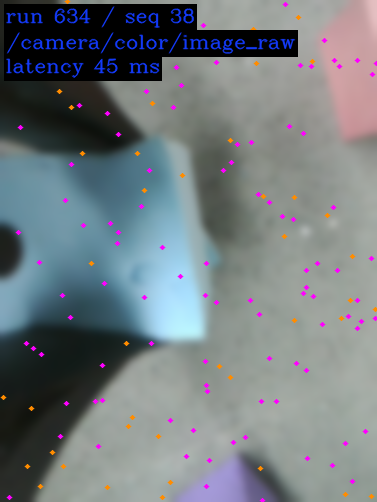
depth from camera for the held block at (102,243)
Around 10.6 centimeters
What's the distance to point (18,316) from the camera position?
Around 11.2 centimeters
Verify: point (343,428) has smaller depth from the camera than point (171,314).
No
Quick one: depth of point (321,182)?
Around 23.6 centimeters
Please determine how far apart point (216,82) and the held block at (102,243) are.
Around 15.4 centimeters
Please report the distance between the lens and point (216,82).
Around 22.2 centimeters
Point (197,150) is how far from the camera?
Around 22.7 centimeters
